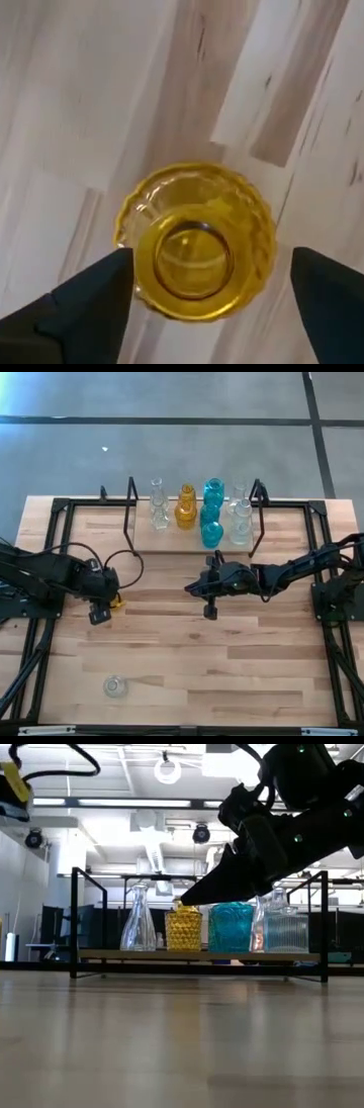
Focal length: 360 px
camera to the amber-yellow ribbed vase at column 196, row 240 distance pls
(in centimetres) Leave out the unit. 11.3
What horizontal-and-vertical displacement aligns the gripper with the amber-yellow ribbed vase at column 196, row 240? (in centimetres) 0.6 to the left / 0.6 up
